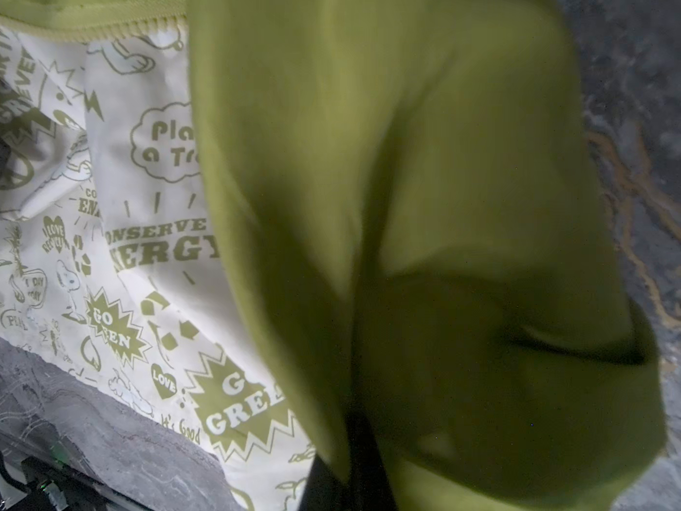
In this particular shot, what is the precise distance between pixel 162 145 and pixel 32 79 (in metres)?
0.122

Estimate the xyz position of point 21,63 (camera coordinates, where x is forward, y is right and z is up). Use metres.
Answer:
(0.180, -0.175, 0.099)

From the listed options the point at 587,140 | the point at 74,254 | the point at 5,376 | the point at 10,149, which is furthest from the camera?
the point at 5,376

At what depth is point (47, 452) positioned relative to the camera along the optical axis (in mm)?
431

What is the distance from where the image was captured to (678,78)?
0.091 metres

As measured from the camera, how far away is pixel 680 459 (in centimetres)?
11.0

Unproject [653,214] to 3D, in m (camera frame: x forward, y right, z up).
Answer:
(0.100, 0.098, 0.012)

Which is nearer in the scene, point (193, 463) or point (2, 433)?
point (193, 463)

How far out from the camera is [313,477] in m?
0.072

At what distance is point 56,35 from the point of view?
122mm

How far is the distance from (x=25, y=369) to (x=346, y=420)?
1.644 feet

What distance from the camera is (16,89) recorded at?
0.192 meters

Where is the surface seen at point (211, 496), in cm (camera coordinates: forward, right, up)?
(26.3, -10.2, -17.8)

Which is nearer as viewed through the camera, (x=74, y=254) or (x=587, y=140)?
(x=587, y=140)

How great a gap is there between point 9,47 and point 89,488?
41.8 cm

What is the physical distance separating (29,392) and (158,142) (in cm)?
46.7

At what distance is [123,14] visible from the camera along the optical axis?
0.116m

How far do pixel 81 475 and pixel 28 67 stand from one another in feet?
1.356

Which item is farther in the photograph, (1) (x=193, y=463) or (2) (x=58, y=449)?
(2) (x=58, y=449)

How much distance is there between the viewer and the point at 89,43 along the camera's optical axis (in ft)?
0.442

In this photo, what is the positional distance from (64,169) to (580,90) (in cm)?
27.9

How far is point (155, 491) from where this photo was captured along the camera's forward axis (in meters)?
0.308

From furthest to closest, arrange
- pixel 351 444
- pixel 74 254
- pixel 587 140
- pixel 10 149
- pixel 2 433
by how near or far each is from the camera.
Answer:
pixel 2 433
pixel 74 254
pixel 10 149
pixel 587 140
pixel 351 444
